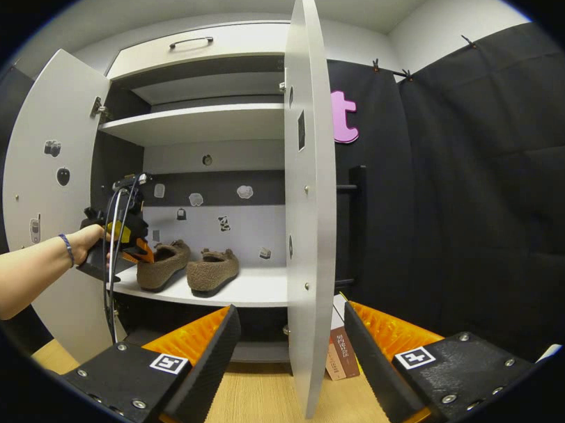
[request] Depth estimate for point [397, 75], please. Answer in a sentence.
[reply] Relative to the camera, point [397, 75] sits at a depth of 0.976 m.
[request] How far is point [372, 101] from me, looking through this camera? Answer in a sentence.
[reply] Point [372, 101] is at a depth of 0.932 m.
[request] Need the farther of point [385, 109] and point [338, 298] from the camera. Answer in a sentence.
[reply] Looking at point [385, 109] and point [338, 298], the one further back is point [385, 109].
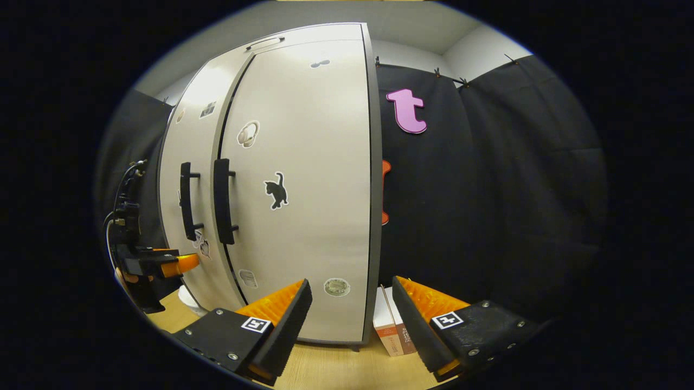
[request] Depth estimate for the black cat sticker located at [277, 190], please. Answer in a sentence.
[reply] Relative to the camera, the black cat sticker located at [277, 190] sits at a depth of 0.243 m.
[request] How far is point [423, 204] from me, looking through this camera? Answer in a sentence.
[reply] Point [423, 204] is at a depth of 0.817 m.
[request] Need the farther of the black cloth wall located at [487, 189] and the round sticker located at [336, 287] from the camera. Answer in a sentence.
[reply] Looking at the black cloth wall located at [487, 189] and the round sticker located at [336, 287], the one further back is the black cloth wall.
